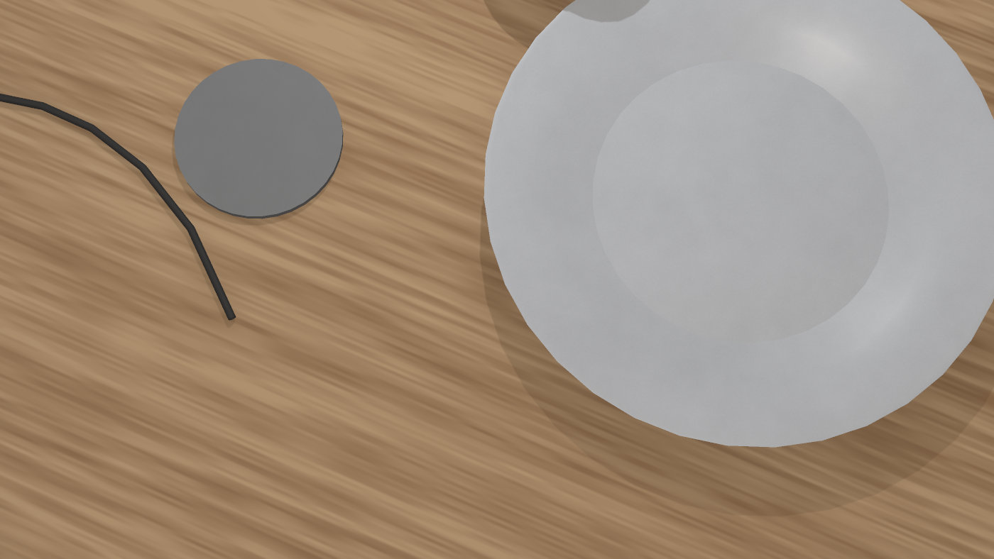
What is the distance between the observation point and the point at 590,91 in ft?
2.539

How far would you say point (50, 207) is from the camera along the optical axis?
0.764 meters

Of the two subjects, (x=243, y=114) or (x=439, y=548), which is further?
(x=243, y=114)

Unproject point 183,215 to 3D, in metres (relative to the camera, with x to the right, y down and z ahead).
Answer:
(-0.162, -0.033, 0.759)

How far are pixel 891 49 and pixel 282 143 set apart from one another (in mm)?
324

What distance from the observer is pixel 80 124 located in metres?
0.772

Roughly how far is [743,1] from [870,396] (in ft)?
0.724

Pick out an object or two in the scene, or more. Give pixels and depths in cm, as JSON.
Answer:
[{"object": "plate", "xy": [745, 210], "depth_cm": 76.4}]

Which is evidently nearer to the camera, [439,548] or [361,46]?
[439,548]

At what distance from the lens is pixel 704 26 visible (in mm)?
784

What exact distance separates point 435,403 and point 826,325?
7.96 inches

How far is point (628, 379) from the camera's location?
0.724m

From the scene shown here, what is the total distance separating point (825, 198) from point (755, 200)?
0.121 feet

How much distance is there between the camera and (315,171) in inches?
30.17

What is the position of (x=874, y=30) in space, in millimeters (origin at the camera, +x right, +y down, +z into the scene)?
(199, -131, 776)

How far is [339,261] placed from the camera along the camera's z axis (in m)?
0.758

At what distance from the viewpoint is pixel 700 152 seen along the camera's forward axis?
0.772 meters
